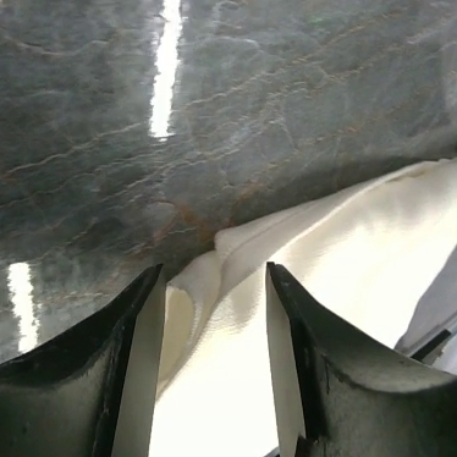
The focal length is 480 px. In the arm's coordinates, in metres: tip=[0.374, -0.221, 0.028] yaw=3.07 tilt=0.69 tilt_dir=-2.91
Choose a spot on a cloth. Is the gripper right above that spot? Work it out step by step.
Cloth: pixel (368, 246)
Going straight down, the gripper lands at: (176, 238)
Error right in the image ≈ 0.082 m
Error up in the image ≈ -0.033 m
Image right, in the arm's axes = (cos(yaw), sin(yaw)) = (cos(3.07), sin(3.07)) = (-0.997, 0.072)
Image up, in the arm's axes = (-sin(yaw), cos(yaw)) = (-0.072, -0.997)
Move = error right × image right + error up × image up = 0.082 × (-0.997, 0.072) + (-0.033) × (-0.072, -0.997) = (-0.079, 0.039) m
New position = tip + move = (0.374, -0.221) + (-0.079, 0.039) = (0.295, -0.182) m
Distance to move = √((-0.079)² + 0.039²) = 0.088 m
Lined up (within 0.02 m)? 0.088 ≥ 0.02, so no
